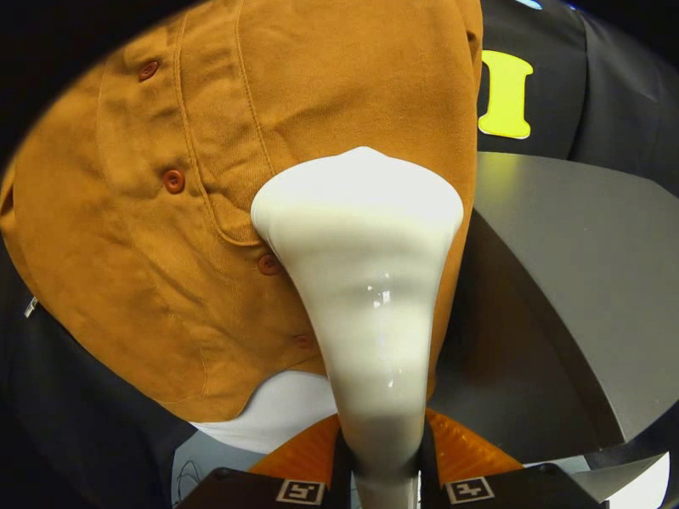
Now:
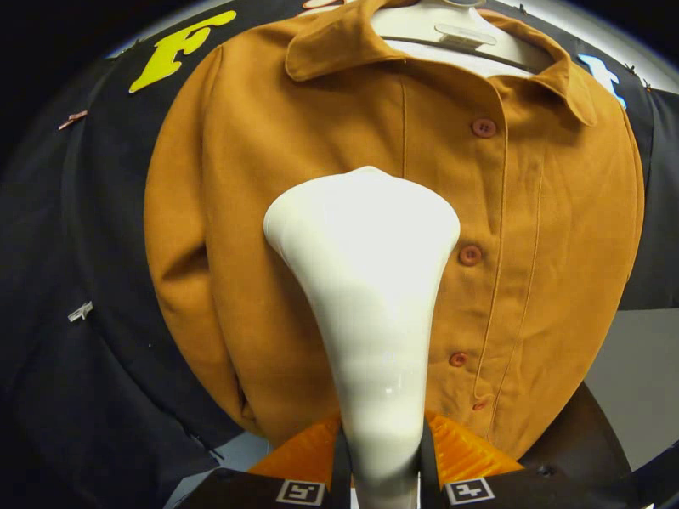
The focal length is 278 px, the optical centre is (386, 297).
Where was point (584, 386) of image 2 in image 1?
[475, 220]
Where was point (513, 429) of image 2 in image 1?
hidden
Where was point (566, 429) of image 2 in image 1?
[473, 310]
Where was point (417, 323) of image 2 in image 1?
moved
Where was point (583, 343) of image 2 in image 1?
[412, 121]
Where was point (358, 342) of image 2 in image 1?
moved
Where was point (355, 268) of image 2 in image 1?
moved
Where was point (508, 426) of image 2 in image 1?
hidden
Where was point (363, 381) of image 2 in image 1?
moved
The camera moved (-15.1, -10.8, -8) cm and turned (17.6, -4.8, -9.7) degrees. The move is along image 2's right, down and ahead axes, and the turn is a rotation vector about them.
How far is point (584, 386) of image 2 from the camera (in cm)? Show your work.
Match in image 1: (475, 220)
Lens distortion: too large to triangulate
Depth ≈ 23.9 cm
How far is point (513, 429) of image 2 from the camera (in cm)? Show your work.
Match in image 1: hidden, so can't triangulate
Depth ≈ 25.7 cm
